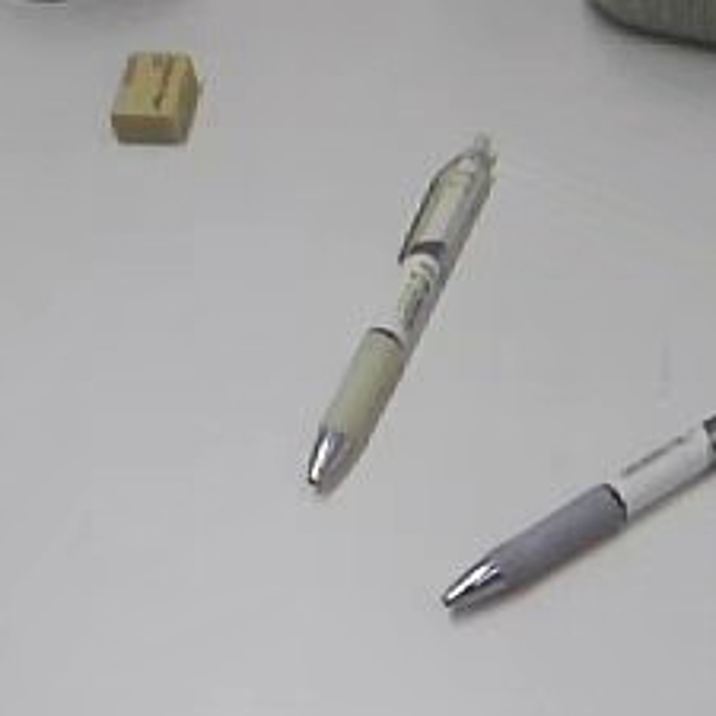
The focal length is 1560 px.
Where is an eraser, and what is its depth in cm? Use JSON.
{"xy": [157, 93], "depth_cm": 49.7}
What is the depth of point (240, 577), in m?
0.400
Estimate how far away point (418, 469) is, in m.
0.419
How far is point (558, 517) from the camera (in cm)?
39.8
